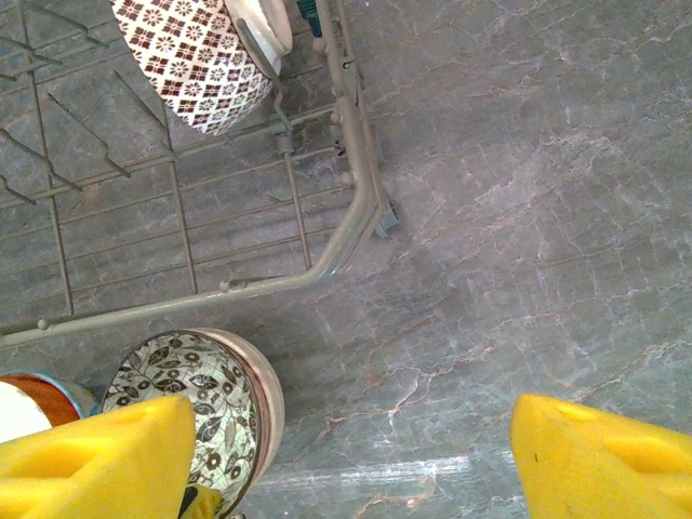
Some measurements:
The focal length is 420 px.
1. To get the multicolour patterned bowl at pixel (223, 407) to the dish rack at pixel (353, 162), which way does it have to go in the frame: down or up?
up
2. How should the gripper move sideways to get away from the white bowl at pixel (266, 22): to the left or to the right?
right
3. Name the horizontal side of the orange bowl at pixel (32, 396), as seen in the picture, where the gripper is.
right
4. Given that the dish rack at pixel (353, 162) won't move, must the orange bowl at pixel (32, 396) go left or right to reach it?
right
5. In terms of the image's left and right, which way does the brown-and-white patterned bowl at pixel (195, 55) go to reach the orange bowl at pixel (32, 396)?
left
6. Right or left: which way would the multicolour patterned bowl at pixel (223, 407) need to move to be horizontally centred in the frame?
right
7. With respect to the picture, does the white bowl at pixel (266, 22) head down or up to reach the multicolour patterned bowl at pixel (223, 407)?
down
